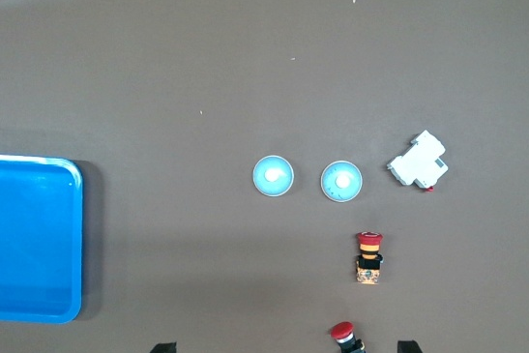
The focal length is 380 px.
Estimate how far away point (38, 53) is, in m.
0.590
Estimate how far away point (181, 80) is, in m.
0.588
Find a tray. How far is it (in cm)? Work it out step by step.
Location: (42, 193)
Edge pixels: (41, 158), (41, 321)
Apparent size = 321 − 158 = 163 px
Real size ≈ 25.8 cm
Depth = focal length × real size ÷ apparent size = 380 × 25.8 ÷ 163 = 60.1 cm
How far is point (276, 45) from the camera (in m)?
0.580
